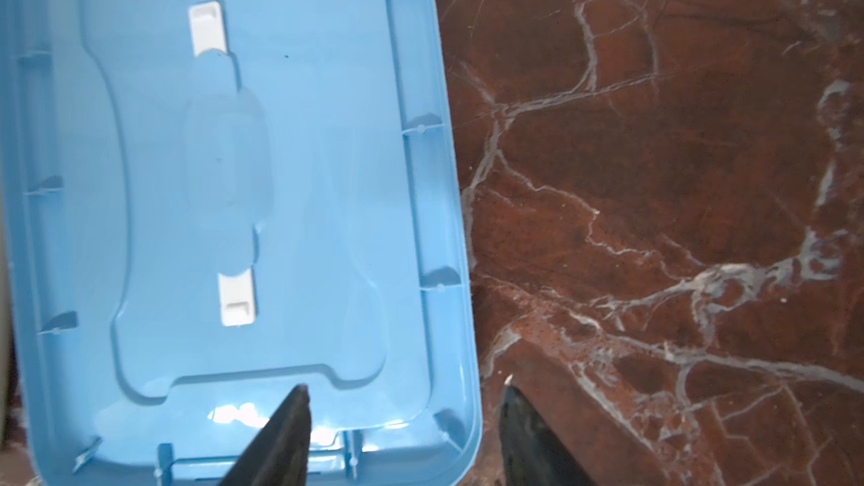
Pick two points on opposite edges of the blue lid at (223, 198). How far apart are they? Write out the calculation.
Physical span ~ 25.6 cm
Opposite edges: (6, 218), (455, 177)
Span in pixels = sqrt((455 - 6)**2 + (218 - 177)**2) = 451 px
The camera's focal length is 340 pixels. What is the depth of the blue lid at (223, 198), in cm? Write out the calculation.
Depth = focal length * physical span / span in pixels = 340 * 25.6 / 451 = 19.3 cm
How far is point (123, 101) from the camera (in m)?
0.197
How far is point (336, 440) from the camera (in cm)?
18.2
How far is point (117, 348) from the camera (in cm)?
19.6
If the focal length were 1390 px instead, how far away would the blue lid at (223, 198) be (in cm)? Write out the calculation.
Depth = focal length * physical span / span in pixels = 1390 * 25.6 / 451 = 78.9 cm
